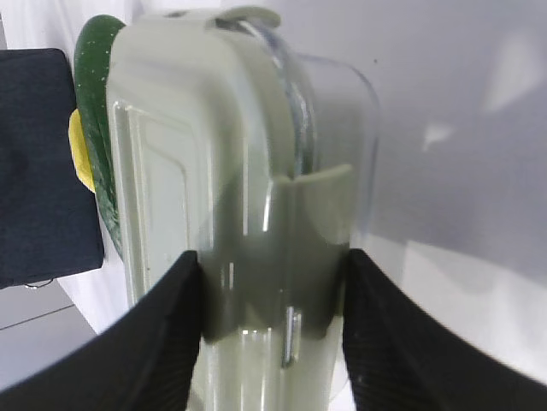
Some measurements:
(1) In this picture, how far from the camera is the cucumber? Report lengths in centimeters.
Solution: 25.2 cm.
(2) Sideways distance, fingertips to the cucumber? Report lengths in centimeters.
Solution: Left: 10.2 cm.
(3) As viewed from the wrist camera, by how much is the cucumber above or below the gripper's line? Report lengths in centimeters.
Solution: Up: 4.8 cm.
